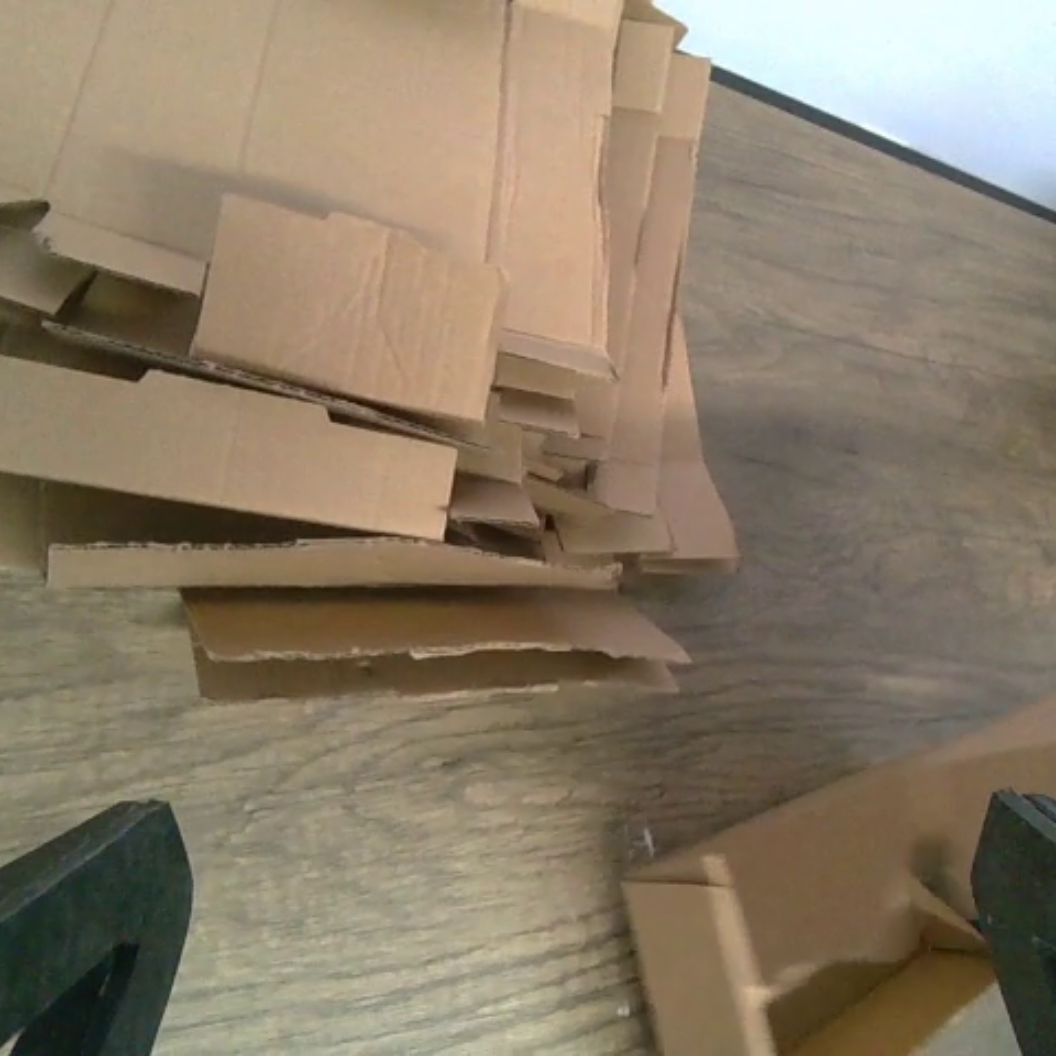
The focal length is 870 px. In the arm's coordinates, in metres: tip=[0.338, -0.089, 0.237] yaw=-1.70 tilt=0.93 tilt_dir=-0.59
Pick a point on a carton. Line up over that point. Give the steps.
Carton: at (311, 643)
Spot straight below the gripper: (228, 861)
Gap right in the image ≈ 0.007 m
Gap up in the image ≈ 0.061 m
Image right, in the arm's axes = (cos(yaw), sin(yaw)) = (cos(-1.70), sin(-1.70)) = (-0.129, -0.992)
Image up, in the arm's axes = (-sin(yaw), cos(yaw)) = (0.992, -0.129)
Move = gap right * image right + gap up * image up = 0.007 * (-0.129, -0.992) + 0.061 * (0.992, -0.129) = (0.060, -0.015) m
New position = tip + move = (0.338, -0.089) + (0.060, -0.015) = (0.398, -0.104) m
Length of the move = sqrt(0.060^2 + (-0.015)^2) = 0.062 m
Lined up before moving (within 0.02 m)? 0.062 >= 0.02, so no
